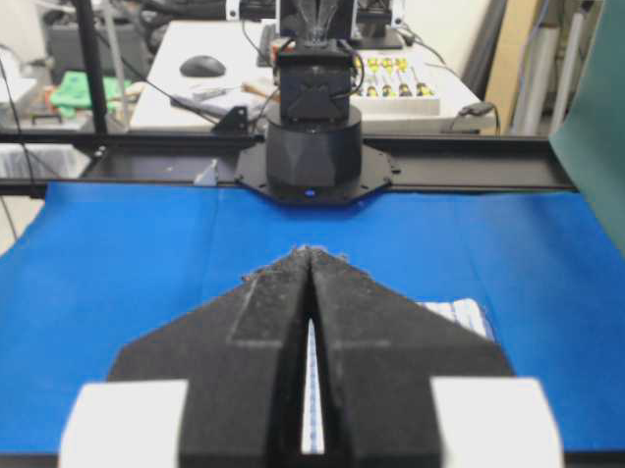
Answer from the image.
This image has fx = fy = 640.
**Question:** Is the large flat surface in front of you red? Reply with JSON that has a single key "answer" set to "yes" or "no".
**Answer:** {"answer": "no"}

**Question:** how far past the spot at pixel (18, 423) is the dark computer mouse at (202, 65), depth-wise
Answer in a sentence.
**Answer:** The depth of the dark computer mouse at (202, 65) minus the depth of the spot at pixel (18, 423) comes out to 79.5 centimeters.

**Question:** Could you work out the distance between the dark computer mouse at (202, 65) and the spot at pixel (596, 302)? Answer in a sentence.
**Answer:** The distance from the dark computer mouse at (202, 65) to the spot at pixel (596, 302) is 91.6 centimeters.

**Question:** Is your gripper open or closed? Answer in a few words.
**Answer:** Closed, or very nearly so.

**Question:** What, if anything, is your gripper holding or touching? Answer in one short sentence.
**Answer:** My gripper doesn't appear to be holding anything, though its fingers block part of the view of a white striped item behind them.

